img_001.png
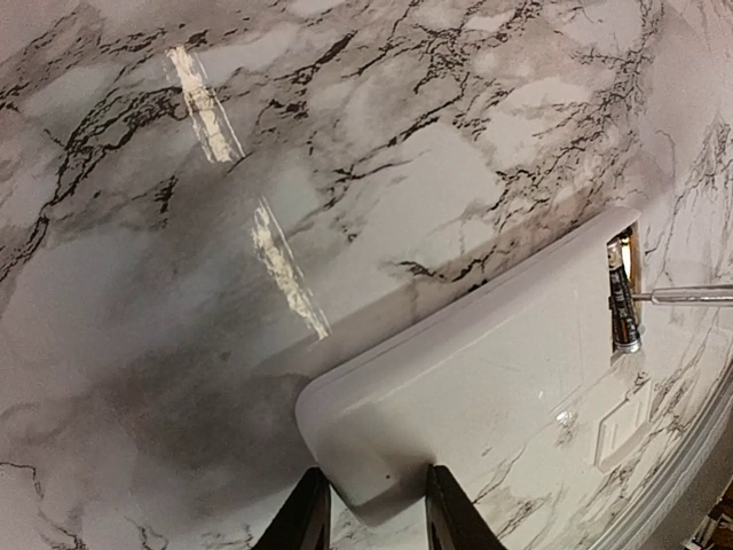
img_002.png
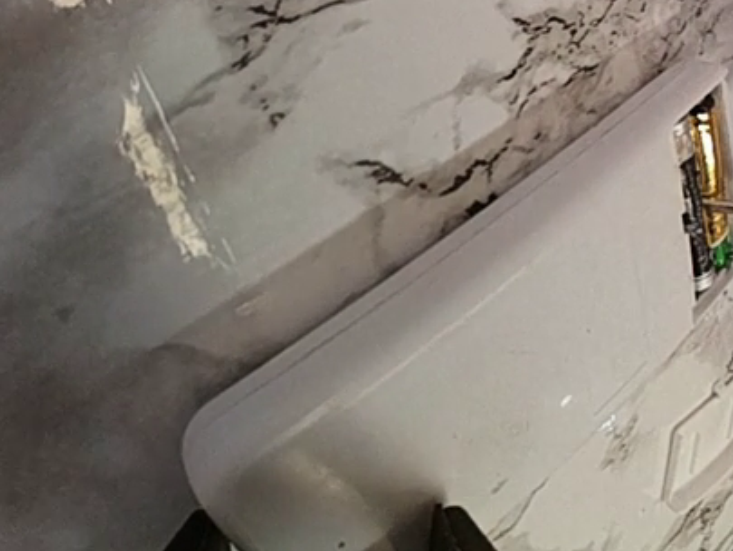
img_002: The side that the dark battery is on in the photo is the right.
